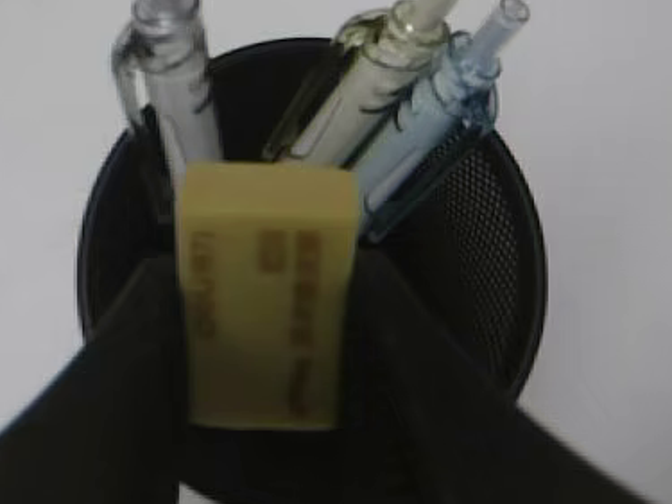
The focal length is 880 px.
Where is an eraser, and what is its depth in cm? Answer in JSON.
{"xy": [266, 230], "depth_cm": 10.4}
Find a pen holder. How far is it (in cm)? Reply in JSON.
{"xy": [465, 252], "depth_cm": 18.4}
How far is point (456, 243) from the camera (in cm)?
18.7
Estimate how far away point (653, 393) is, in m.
0.25
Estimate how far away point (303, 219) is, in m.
0.10
